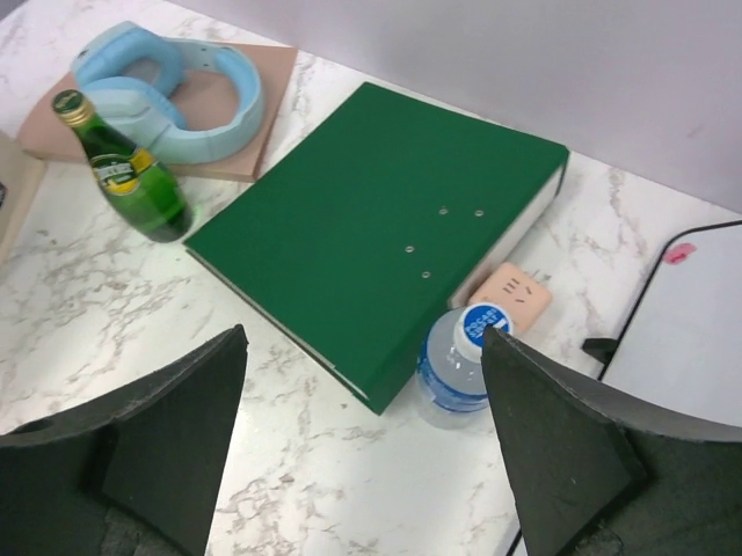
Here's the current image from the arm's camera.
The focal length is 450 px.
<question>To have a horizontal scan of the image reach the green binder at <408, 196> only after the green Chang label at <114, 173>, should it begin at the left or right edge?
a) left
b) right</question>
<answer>a</answer>
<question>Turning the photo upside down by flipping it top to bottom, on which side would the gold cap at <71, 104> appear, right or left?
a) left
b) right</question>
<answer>a</answer>
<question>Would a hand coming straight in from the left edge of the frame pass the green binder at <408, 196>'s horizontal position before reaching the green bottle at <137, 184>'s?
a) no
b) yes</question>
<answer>a</answer>
